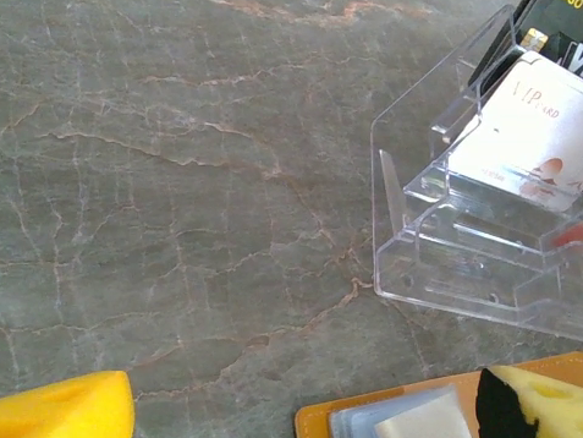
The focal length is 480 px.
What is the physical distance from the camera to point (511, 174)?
23.0 cm

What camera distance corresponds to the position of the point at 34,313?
164 millimetres

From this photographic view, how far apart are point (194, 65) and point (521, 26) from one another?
14.8cm

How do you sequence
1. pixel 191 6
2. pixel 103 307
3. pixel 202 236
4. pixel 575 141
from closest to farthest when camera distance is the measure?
1. pixel 103 307
2. pixel 202 236
3. pixel 575 141
4. pixel 191 6

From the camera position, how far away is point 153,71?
22.1 cm

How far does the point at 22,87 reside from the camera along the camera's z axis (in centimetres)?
19.0

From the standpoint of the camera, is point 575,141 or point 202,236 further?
point 575,141

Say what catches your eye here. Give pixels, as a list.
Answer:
- clear acrylic tray (400, 228)

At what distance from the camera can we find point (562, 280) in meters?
0.289

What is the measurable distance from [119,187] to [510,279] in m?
0.223

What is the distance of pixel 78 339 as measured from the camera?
0.549 feet

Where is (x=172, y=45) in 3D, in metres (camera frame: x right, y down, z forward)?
(-0.057, -0.084, 0.232)

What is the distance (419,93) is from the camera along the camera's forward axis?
1.007 ft

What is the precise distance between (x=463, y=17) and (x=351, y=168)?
0.669 feet

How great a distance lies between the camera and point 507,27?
0.649ft

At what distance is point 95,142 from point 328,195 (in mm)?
111

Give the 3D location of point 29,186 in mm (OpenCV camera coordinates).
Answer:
(-97, -12, 178)

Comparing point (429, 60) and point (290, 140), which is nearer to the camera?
point (290, 140)
